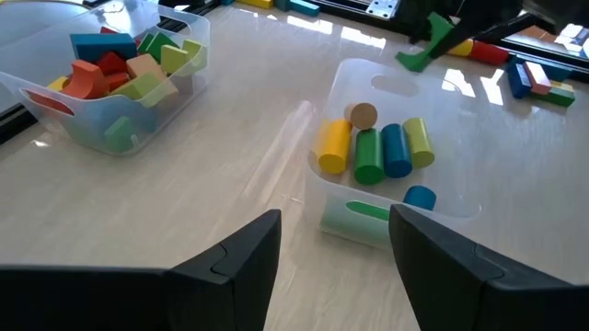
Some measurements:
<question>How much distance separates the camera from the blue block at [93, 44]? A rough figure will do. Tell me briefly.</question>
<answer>Somewhere near 13 inches.</answer>
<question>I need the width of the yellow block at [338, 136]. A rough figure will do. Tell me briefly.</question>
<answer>Close to 1 inch.</answer>
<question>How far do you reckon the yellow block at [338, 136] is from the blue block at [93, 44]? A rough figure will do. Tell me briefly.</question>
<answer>Close to 11 inches.</answer>
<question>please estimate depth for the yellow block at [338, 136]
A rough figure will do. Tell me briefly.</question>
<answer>13 inches or so.</answer>
